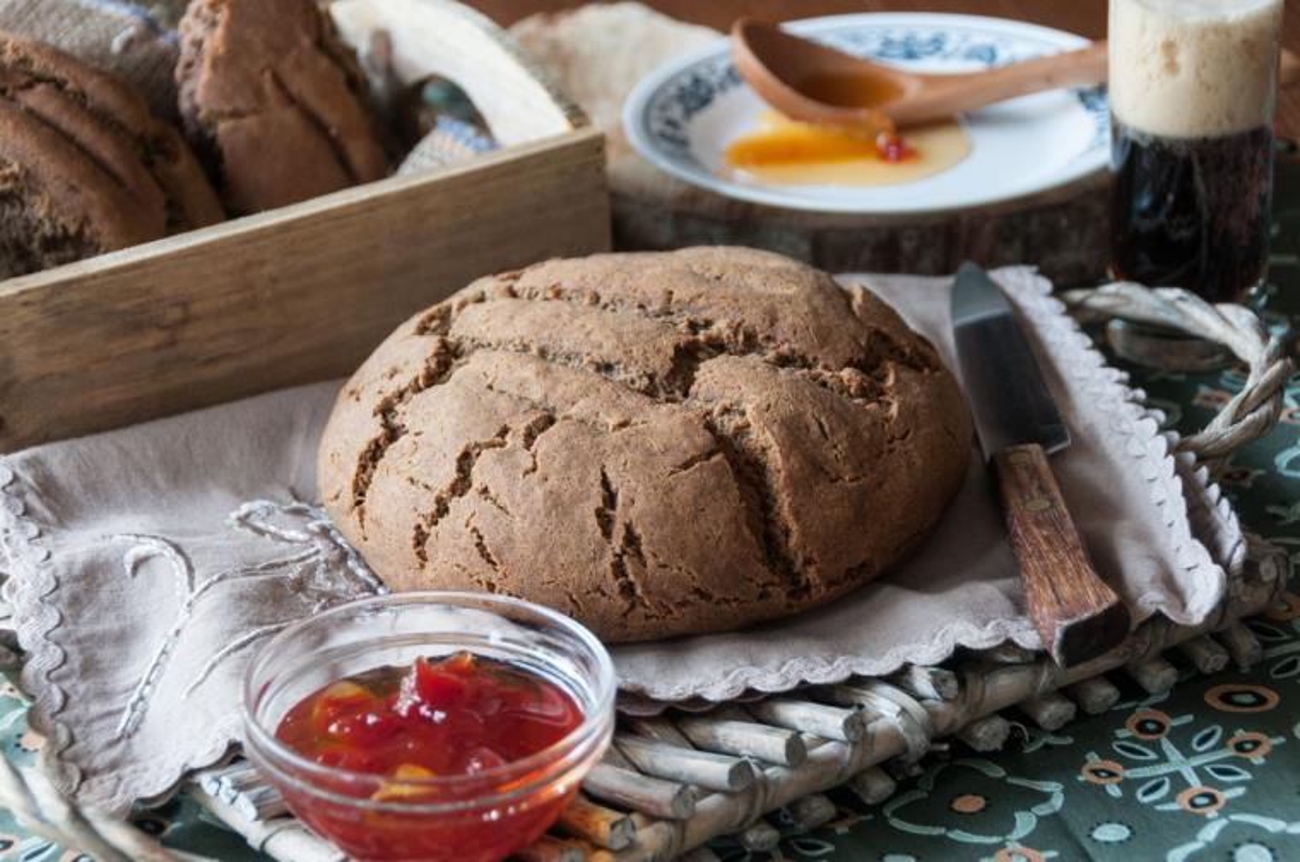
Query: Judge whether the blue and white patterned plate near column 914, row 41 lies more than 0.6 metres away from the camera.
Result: Yes.
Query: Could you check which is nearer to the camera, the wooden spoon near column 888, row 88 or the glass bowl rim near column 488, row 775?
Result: The glass bowl rim, it seems.
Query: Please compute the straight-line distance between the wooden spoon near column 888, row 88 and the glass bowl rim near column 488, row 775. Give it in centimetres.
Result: 48.0 centimetres
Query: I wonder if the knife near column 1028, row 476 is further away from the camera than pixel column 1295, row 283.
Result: No.
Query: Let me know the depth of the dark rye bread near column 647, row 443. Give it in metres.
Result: I'd estimate 0.765 metres.
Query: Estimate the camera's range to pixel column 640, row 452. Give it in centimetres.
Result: I'd estimate 76.3 centimetres.
